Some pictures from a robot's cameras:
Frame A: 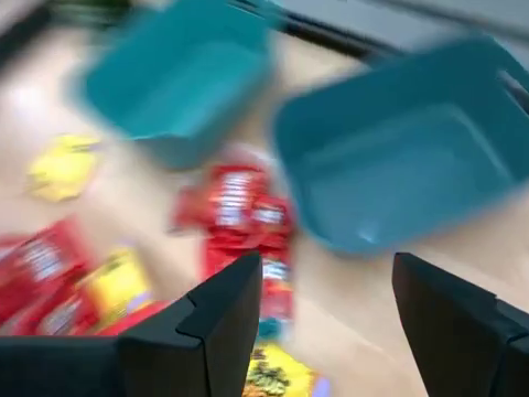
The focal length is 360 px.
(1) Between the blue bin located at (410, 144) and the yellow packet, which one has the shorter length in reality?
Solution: the yellow packet
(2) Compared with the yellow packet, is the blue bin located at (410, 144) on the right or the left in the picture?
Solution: right
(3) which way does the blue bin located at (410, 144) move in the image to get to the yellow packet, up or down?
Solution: down
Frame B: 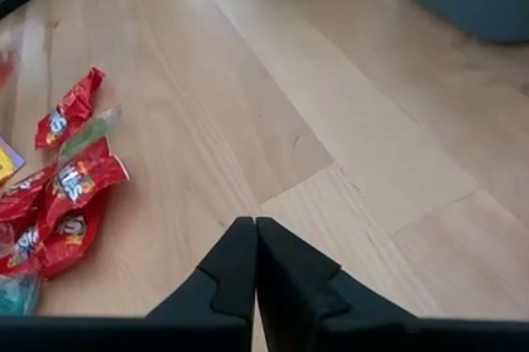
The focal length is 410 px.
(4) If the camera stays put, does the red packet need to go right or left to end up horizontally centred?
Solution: right
